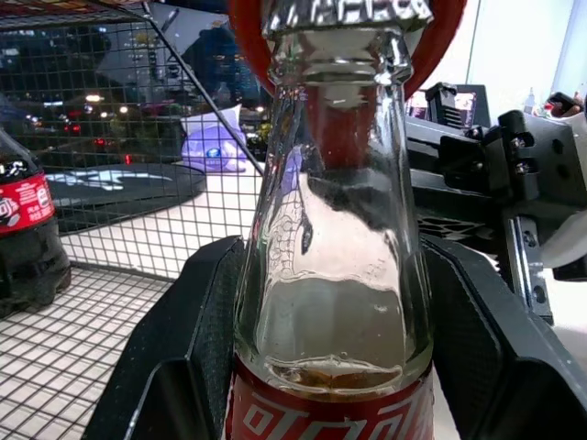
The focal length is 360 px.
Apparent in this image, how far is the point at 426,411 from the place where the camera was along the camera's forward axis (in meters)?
0.078

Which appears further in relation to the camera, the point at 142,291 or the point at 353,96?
the point at 142,291

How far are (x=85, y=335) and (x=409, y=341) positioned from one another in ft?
0.813

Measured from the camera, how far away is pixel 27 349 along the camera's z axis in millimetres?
232

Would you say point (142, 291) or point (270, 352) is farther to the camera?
point (142, 291)

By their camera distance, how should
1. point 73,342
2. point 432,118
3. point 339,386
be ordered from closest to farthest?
point 339,386, point 432,118, point 73,342

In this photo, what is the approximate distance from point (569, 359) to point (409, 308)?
2.7 cm

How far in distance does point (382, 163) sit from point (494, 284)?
33mm

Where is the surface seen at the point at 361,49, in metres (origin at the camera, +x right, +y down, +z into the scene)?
(0.013, -0.035, 0.072)

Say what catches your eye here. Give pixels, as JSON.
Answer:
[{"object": "red label band", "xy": [320, 412]}, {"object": "crown cap", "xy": [345, 12]}]

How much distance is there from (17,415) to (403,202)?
0.222 m

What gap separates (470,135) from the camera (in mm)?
138

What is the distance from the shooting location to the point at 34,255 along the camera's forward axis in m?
0.261

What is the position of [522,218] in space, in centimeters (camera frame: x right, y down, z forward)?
(7.9, -0.1, 12.6)

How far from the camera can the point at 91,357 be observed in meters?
0.226

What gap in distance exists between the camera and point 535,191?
0.393 feet

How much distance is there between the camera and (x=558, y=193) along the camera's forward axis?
0.122m

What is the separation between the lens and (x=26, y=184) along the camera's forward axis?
9.72 inches
